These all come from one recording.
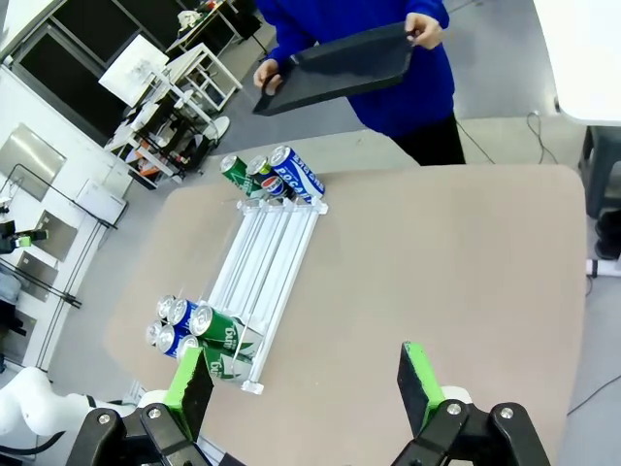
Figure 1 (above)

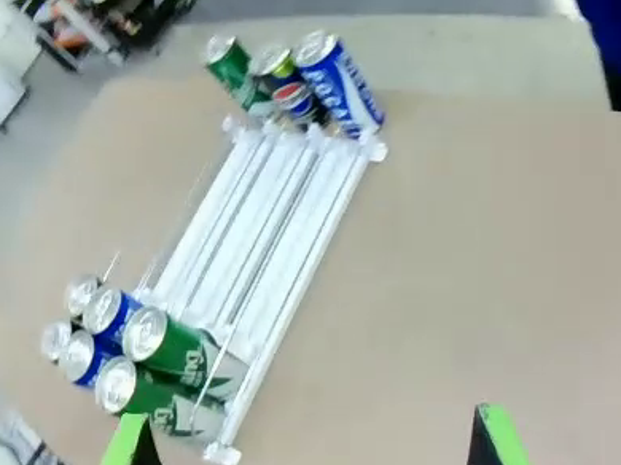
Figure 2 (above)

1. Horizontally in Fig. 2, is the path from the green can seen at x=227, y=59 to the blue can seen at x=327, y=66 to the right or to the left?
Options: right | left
right
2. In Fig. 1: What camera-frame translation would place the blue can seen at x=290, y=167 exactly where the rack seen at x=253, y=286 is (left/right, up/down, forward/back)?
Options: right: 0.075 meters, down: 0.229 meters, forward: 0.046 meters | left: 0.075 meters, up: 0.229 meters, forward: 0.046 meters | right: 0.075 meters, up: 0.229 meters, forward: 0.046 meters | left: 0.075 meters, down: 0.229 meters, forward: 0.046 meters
left: 0.075 meters, down: 0.229 meters, forward: 0.046 meters
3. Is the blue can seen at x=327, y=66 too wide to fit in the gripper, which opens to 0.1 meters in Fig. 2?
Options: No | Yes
No
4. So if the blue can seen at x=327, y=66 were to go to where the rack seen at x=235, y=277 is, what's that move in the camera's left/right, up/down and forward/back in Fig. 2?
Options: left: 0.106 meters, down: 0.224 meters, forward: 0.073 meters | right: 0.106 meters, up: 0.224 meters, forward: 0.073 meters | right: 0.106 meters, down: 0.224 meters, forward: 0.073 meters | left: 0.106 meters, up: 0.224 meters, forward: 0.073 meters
left: 0.106 meters, down: 0.224 meters, forward: 0.073 meters
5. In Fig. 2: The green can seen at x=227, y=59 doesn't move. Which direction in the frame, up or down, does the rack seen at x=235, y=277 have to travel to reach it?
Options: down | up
up
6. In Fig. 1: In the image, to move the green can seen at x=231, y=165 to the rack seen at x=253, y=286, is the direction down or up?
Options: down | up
down
